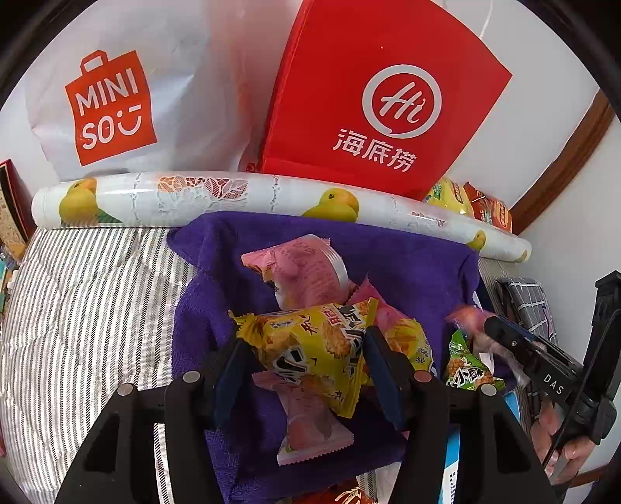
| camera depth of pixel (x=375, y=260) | 24.8 centimetres |
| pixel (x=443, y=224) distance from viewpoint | 25.8 centimetres |
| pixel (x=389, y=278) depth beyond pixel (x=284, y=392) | 11.3 centimetres |
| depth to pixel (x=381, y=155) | 22.9 centimetres |
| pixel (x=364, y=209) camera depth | 21.9 centimetres |
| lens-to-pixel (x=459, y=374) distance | 16.9 centimetres |
